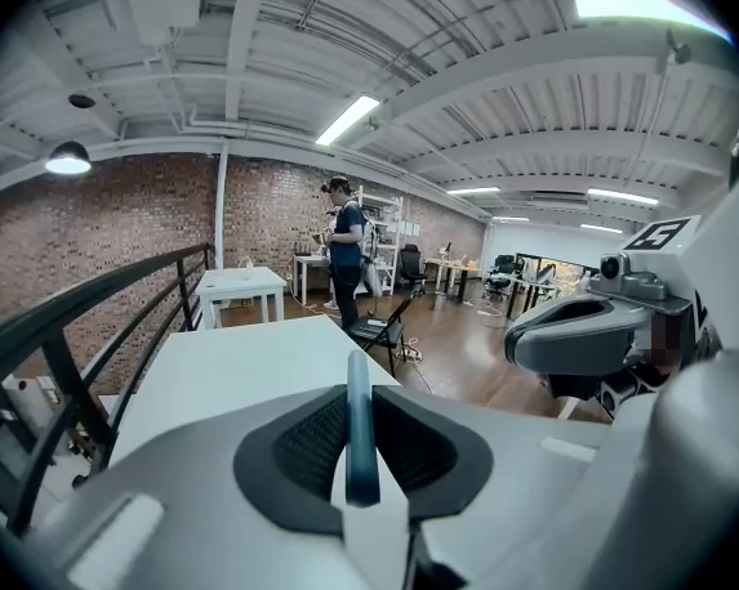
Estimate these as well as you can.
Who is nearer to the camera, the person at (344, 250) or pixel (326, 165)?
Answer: the person at (344, 250)
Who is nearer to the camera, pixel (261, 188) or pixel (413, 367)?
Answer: pixel (413, 367)
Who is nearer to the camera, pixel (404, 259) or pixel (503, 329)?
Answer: pixel (503, 329)
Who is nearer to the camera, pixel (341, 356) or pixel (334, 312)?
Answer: pixel (341, 356)
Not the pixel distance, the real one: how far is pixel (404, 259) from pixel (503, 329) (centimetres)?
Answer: 251 cm
